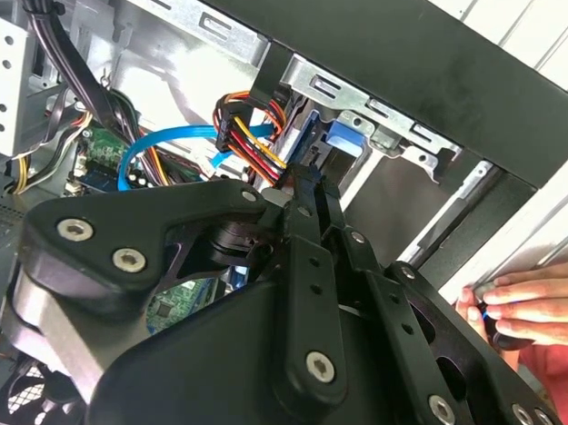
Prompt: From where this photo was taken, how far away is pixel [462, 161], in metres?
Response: Pixel [462, 161] sits about 0.156 m away.

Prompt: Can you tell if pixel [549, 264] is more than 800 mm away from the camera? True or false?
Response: false

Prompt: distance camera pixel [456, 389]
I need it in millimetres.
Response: The camera is 92 mm from pixel [456, 389].

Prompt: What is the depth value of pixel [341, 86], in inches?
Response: About 5.6 in.

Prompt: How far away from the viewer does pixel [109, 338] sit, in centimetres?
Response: Looks like 6.6 cm.

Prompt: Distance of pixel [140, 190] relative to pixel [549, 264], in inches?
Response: Straight line: 17.9 in.

